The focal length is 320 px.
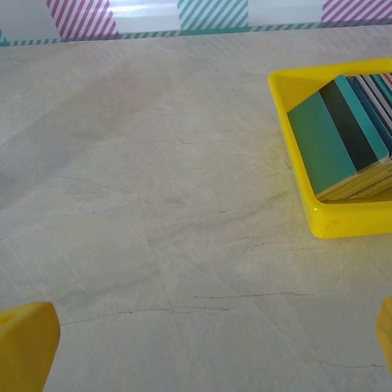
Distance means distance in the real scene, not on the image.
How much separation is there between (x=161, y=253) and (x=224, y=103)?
0.158 meters

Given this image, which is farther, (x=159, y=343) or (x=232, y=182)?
(x=232, y=182)

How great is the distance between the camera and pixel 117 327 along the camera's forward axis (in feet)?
0.555

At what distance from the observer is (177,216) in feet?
0.695

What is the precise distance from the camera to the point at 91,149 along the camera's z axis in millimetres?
268

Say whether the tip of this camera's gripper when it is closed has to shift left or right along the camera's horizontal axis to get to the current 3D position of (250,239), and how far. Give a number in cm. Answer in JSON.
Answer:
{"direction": "right", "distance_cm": 2.7}

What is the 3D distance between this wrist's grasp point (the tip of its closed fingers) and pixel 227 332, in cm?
7.6

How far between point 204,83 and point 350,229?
8.03 inches

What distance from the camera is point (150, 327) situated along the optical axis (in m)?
0.167

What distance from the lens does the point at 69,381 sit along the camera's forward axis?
0.156 m

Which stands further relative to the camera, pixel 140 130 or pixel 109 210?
pixel 140 130

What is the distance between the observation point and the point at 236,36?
0.375 meters

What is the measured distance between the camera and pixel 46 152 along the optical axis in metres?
0.273

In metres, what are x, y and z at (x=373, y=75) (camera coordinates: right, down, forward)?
(0.126, -0.086, 0.220)

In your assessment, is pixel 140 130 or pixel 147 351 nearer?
pixel 147 351

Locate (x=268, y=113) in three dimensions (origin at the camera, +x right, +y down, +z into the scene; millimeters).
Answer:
(62, -71, 271)

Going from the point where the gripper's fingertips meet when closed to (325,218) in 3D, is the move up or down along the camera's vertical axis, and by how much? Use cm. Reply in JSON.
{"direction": "up", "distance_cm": 2.4}

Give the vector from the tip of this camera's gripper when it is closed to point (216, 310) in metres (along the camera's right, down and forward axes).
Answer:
(0.004, 0.025, 0.075)

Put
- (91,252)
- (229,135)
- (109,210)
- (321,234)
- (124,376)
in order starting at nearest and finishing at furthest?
(124,376), (321,234), (91,252), (109,210), (229,135)

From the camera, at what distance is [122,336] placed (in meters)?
0.166

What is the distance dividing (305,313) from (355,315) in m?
0.025

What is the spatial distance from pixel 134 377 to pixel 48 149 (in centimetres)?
20.1

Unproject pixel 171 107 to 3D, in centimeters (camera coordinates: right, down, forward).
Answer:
(-2.2, -8.1, 29.4)

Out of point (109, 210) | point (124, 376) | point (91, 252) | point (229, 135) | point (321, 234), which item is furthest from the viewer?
point (229, 135)

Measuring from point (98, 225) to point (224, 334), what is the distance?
109 millimetres

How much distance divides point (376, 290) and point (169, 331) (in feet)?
0.360

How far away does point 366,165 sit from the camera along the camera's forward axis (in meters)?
0.176
